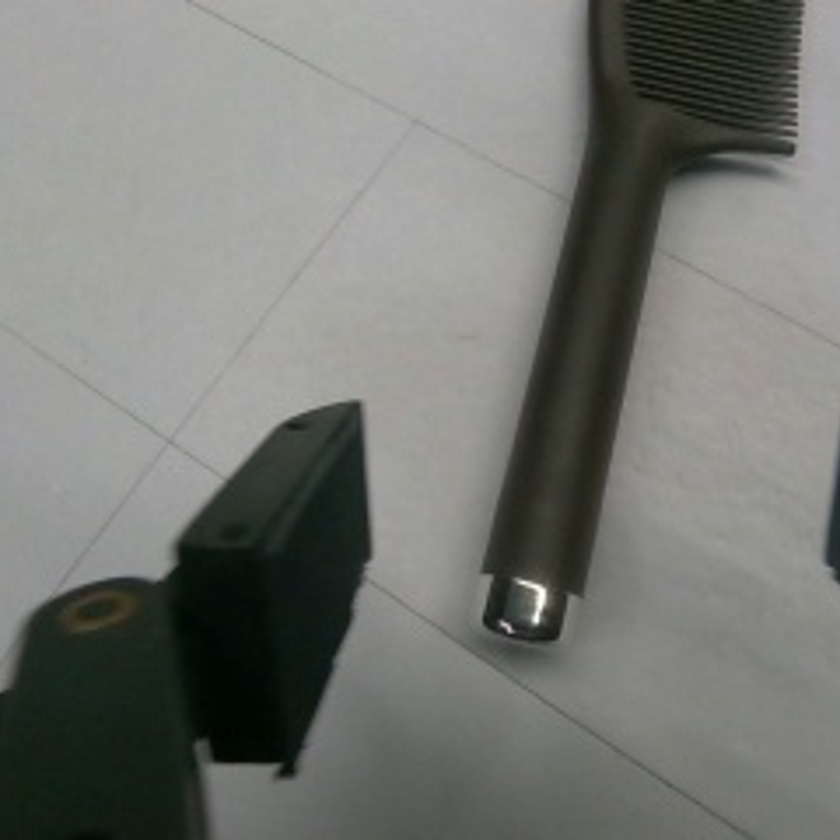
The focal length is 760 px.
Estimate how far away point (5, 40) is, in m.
0.19
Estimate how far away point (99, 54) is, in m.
0.19
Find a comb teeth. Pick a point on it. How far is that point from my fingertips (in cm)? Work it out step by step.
Where the fingertips would meet: pixel (591, 463), depth ≈ 11.2 cm
Comb teeth: pixel (708, 47), depth ≈ 17.4 cm
Ahead = object depth - fingertip depth = 17.4 - 11.2 = 6.2 cm
Right of the fingertips ≈ 3.2 cm
Down from the fingertips ≈ -9.2 cm
Total distance = √(ahead² + right² + down²) = √(6.2² + 3.2² + (-9.2)²) = 11.5 cm
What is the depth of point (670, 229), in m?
0.17
